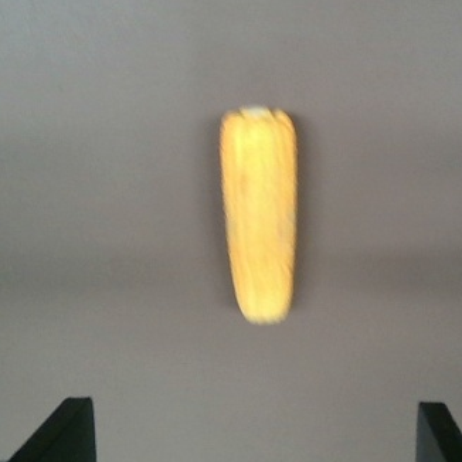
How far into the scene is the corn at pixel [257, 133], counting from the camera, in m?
0.360 meters
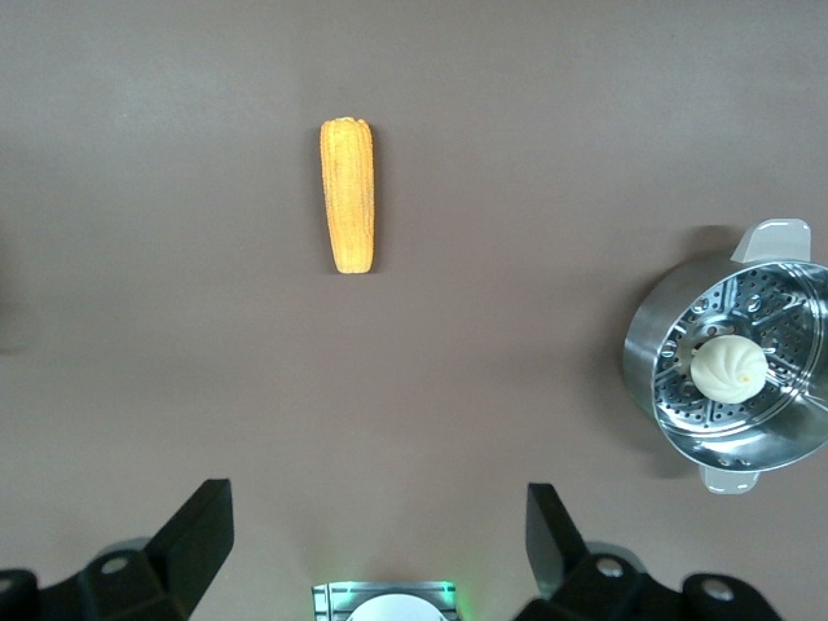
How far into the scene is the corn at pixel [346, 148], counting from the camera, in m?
0.481 meters
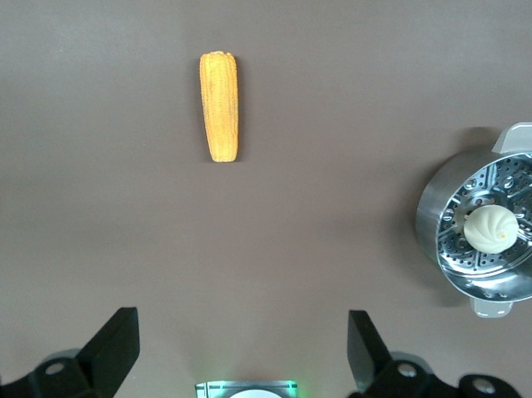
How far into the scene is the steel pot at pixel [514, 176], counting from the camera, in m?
0.571 meters
